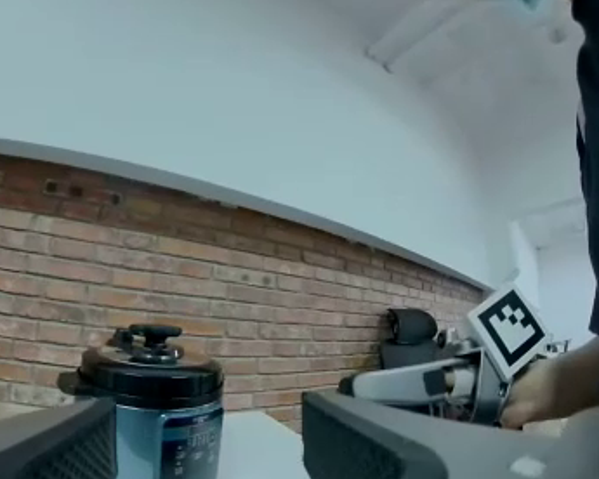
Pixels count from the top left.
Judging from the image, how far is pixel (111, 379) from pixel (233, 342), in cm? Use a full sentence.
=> The distance from pixel (111, 379) to pixel (233, 342) is 54.4 centimeters.
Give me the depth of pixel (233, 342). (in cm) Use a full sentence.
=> The camera sees pixel (233, 342) at a depth of 76.9 centimeters.
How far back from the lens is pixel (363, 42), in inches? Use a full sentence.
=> The camera is separated from pixel (363, 42) by 66.7 inches.
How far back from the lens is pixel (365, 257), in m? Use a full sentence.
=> Pixel (365, 257) appears at a camera distance of 1.302 meters.
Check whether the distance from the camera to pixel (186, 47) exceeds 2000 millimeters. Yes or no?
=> No.
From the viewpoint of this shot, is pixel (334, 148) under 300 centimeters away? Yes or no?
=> Yes.
